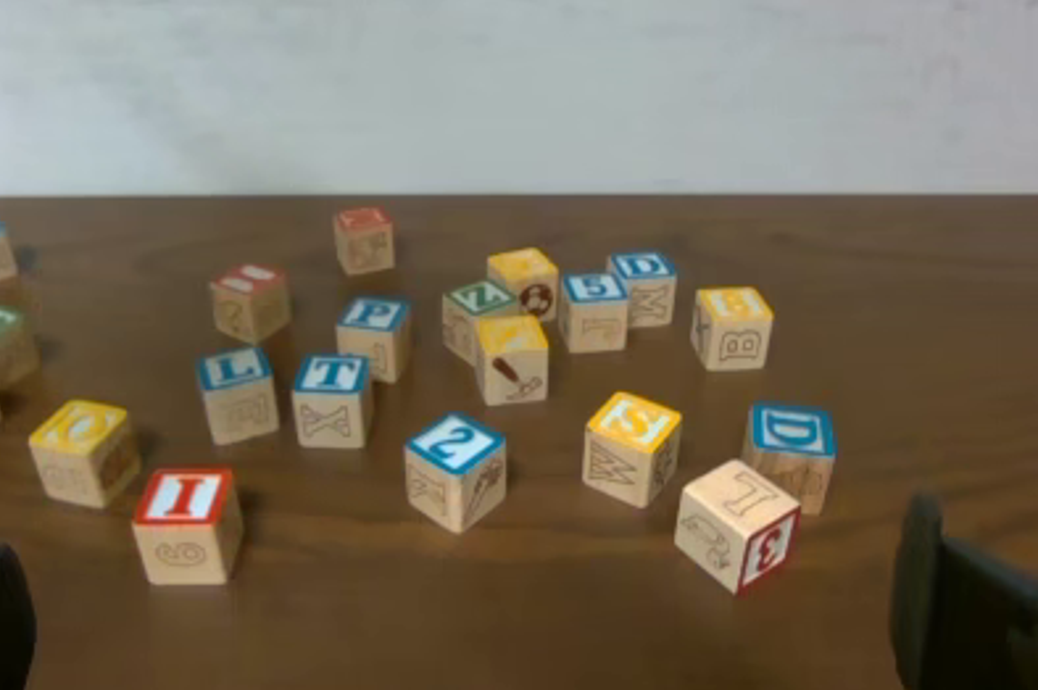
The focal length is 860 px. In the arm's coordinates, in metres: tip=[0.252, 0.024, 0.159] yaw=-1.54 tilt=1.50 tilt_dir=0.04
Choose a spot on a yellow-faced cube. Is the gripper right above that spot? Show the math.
Yellow-faced cube: at (85, 456)
Spot straight below the gripper: below the image
Gap right in the image ≈ -0.155 m
Gap up in the image ≈ 0.200 m
Image right, in the arm's axes = (cos(yaw), sin(yaw)) = (cos(-1.54), sin(-1.54)) = (0.031, -1.000)
Image up, in the arm's axes = (-sin(yaw), cos(yaw)) = (1.000, 0.031)
Move = gap right × image right + gap up × image up = -0.155 × (0.031, -1.000) + 0.200 × (1.000, 0.031) = (0.195, 0.161) m
Goal = tip + move = (0.252, 0.024) + (0.195, 0.161) = (0.447, 0.185) m
Distance to move = √(0.195² + 0.161²) = 0.253 m
Lined up (within 0.02 m)? 0.253 ≥ 0.02, so no
